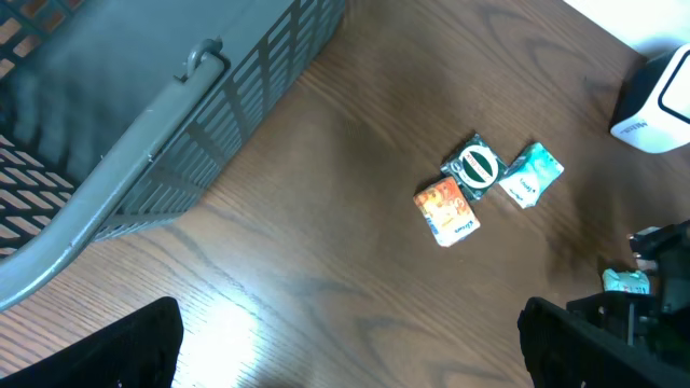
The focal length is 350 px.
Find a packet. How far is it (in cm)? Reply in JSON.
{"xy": [535, 170], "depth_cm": 45.2}
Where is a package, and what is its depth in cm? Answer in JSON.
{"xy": [442, 204], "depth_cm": 42.9}
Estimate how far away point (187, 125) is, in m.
0.207
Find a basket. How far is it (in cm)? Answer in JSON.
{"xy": [154, 161], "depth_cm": 18.2}
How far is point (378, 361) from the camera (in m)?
0.426
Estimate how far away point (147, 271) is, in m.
0.398
